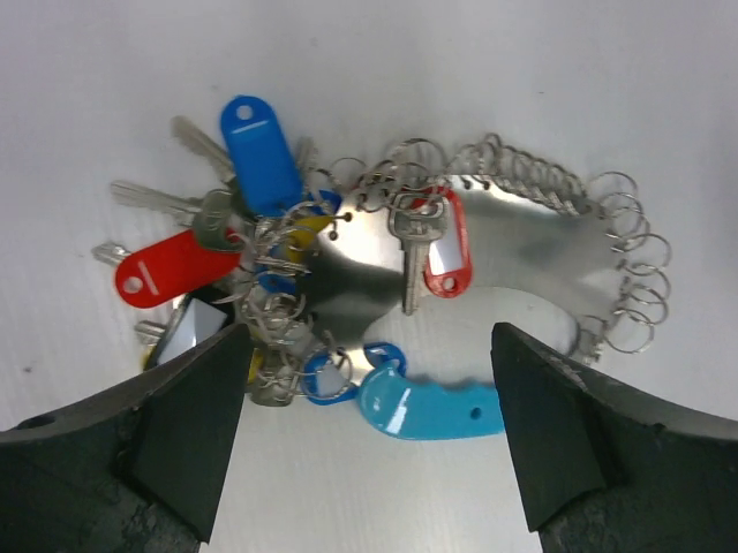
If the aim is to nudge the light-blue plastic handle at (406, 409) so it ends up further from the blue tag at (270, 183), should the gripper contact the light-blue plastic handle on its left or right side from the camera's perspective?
left

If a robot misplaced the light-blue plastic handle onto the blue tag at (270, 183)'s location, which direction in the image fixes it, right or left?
right

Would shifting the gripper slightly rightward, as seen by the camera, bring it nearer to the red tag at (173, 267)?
no

